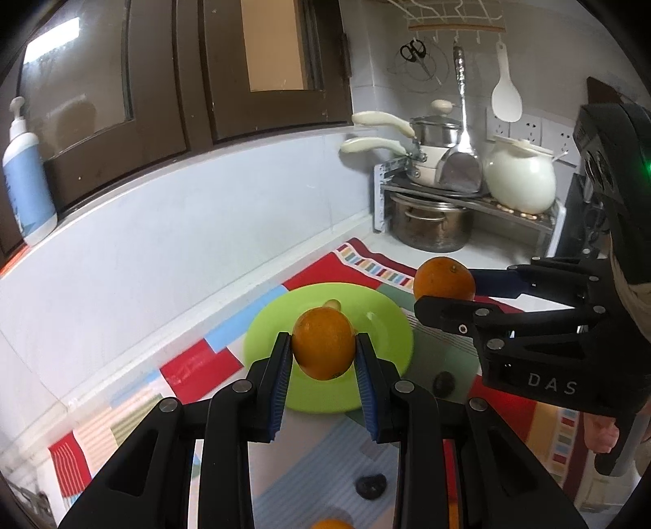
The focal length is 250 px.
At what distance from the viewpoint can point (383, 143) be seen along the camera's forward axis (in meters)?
0.41

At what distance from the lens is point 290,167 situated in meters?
0.37

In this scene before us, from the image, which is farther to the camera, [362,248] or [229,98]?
[362,248]

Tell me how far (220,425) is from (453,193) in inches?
19.32

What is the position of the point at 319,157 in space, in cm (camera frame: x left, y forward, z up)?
(0.5, 40.4, 20.7)

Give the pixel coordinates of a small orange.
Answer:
(332,524)

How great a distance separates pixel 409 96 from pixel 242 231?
499mm

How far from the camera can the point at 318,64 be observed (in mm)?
390

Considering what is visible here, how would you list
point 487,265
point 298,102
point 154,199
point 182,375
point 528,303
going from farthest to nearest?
point 487,265 → point 298,102 → point 528,303 → point 182,375 → point 154,199

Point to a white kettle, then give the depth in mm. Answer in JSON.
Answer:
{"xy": [521, 179], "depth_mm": 295}

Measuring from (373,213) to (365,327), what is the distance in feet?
1.08

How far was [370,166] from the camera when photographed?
20.48 inches

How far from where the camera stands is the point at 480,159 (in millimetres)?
369

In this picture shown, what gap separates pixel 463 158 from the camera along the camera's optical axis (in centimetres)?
37.2

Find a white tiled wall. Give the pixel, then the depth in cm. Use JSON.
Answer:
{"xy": [163, 244], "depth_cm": 26.3}

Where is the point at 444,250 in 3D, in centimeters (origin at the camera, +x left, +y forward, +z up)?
(-25.6, 48.1, 5.4)

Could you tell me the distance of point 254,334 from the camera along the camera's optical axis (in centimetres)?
32.7

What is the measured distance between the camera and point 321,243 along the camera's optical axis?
18.45 inches

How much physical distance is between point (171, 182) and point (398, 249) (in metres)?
0.44

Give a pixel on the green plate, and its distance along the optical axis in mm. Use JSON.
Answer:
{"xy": [383, 326], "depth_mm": 327}

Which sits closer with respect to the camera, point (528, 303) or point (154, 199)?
point (154, 199)
